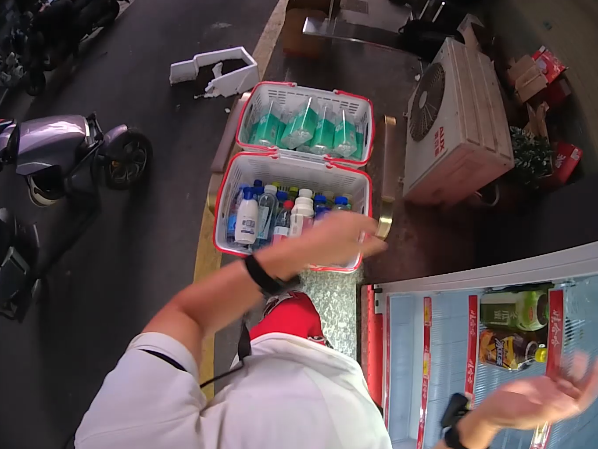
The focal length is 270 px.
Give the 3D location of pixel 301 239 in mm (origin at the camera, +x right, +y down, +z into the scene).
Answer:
(3, 22, 386)

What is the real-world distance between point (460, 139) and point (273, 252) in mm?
900

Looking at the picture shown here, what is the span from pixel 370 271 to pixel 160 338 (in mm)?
1302

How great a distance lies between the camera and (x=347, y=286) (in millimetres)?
1381

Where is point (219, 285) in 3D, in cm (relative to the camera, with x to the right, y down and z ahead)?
(-11.0, 8.1, 34.9)

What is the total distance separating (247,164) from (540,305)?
0.854 metres

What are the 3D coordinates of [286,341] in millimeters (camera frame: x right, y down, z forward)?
(-29, 233, 507)

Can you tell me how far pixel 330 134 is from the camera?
85.5 centimetres

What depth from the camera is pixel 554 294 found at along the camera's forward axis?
286mm

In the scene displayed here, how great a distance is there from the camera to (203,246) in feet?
4.773

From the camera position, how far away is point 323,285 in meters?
1.385

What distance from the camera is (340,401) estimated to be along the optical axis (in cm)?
32.4

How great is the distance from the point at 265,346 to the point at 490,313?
50.2 centimetres

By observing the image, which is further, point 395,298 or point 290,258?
point 395,298

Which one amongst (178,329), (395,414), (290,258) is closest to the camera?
(178,329)

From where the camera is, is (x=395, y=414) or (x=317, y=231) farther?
(x=395, y=414)

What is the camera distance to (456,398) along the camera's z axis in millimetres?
303

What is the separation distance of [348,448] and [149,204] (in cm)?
163.7

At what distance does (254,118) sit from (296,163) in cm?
30.0

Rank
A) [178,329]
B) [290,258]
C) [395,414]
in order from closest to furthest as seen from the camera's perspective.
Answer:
[178,329] → [290,258] → [395,414]

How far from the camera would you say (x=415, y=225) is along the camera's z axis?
1421mm

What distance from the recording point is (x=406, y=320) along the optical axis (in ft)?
3.609
